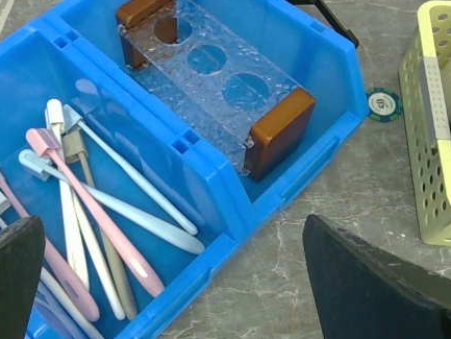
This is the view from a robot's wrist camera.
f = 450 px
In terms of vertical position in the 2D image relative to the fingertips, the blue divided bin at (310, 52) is further up.
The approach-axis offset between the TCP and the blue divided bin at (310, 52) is 8.9 inches.
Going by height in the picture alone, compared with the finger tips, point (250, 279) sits lower.
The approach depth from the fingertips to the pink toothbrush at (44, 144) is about 7.2 inches.
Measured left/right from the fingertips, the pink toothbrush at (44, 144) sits 4.4 inches left.
